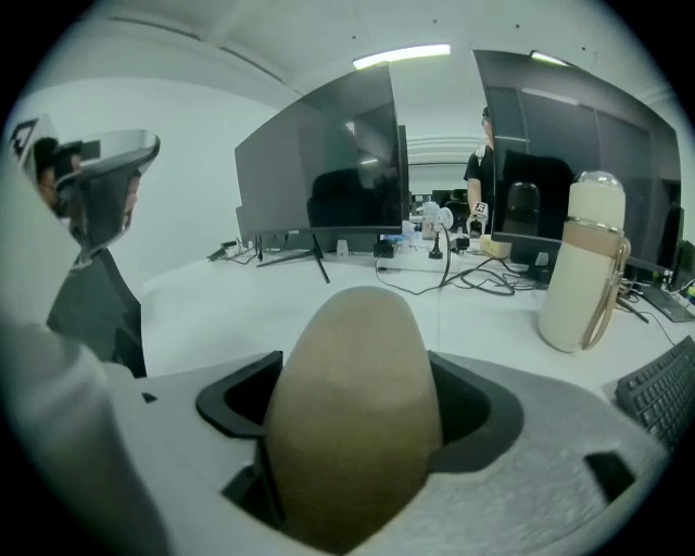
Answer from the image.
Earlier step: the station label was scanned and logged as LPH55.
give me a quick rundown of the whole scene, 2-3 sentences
It's a fisheye view of a white desk in a bright room, with two large monitors, loose black cables, a cream bottle with a tan strap and part of a keyboard. A smooth tan, rounded piece sits at the front centre, set between black parts on a grey body. A person in a dark top is partly visible in the background between the monitors.

So how far away from us is the spot @ (x=353, y=349) in this picture? Reply in plain English.
Somewhere near 80 mm.

does the spot at pixel (x=293, y=223) exceed 200 mm in distance from the camera
yes

If I'm looking through this camera, how far away is the spot at pixel (x=351, y=267)? Reply in plain English.
It's roughly 470 mm from the lens.

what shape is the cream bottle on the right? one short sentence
It's roughly a cylinder with a rounded, domed top.

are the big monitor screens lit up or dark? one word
Dark

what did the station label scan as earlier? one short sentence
The station label scanned as LPH55.

